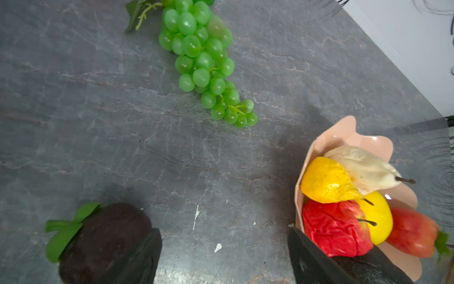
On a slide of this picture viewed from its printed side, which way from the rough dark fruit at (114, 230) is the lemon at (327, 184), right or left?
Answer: right
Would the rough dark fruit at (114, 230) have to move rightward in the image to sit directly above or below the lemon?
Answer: yes
